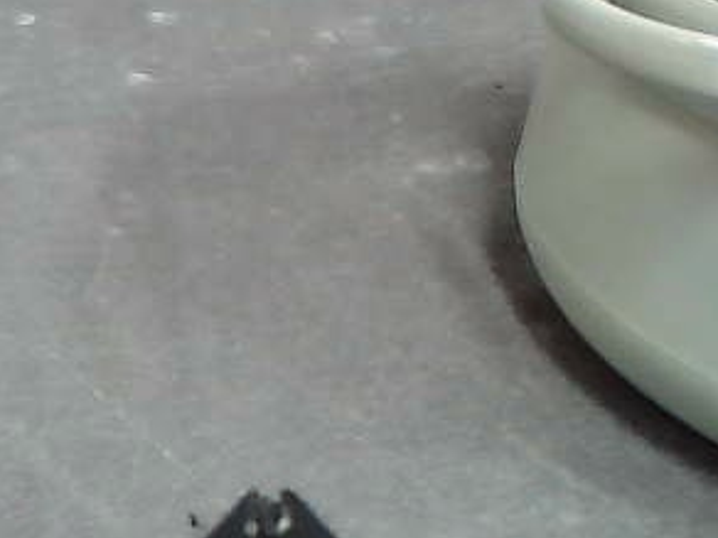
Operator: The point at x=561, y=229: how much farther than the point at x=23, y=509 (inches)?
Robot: 1.9
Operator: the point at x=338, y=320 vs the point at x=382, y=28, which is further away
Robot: point at x=382, y=28
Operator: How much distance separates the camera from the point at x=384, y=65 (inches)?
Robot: 20.6
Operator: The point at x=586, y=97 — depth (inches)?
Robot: 11.6
